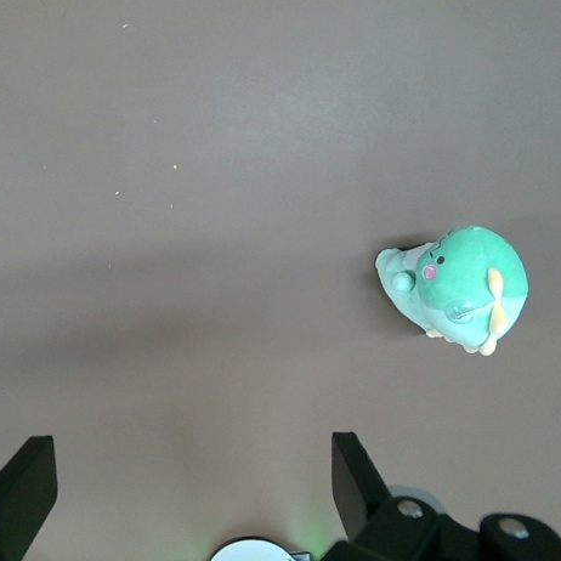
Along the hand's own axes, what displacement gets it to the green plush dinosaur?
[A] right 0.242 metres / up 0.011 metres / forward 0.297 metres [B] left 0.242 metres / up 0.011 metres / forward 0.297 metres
A
